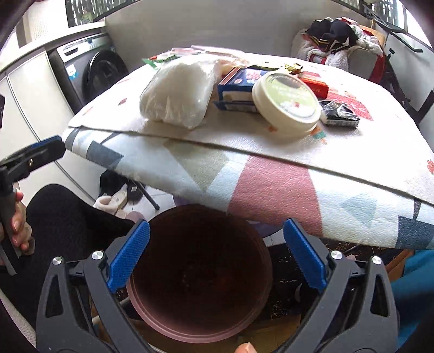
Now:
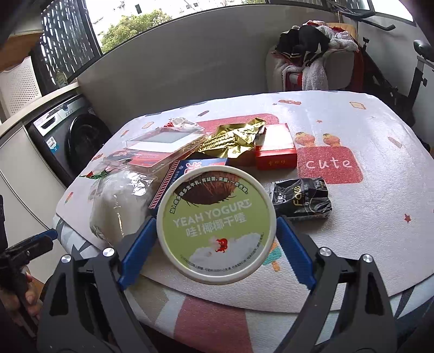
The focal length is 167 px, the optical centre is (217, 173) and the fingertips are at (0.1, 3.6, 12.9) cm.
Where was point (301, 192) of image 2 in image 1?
[334, 107]
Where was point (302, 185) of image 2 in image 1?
[335, 104]
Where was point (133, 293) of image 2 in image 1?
[181, 161]
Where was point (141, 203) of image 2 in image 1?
[214, 79]
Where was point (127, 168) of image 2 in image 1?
[203, 53]
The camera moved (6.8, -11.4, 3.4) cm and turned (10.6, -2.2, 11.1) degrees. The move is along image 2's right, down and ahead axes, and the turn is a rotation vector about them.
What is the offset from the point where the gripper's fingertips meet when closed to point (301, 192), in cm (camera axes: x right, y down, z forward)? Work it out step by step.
In image 1: (334, 107)
Lens distortion: too large to triangulate
Depth ≈ 15.3 cm
Right of the camera ≈ 8.5 cm
Down from the camera ≈ 1.9 cm
Offset = (right, down, depth) - fingertips = (8.5, 1.9, 15.3) - (0.1, 3.6, 12.9) = (8.4, -1.7, 2.4) cm
Between the fingers? no
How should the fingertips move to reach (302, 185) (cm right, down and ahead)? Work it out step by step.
In image 1: (335, 104)
Lens distortion: too large to triangulate
Depth ≈ 16.0 cm
Right of the camera ≈ 9.0 cm
Down from the camera ≈ 1.2 cm
Offset = (right, down, depth) - fingertips = (9.0, 1.2, 16.0) - (0.1, 3.6, 12.9) = (8.9, -2.4, 3.1) cm
Between the fingers? no
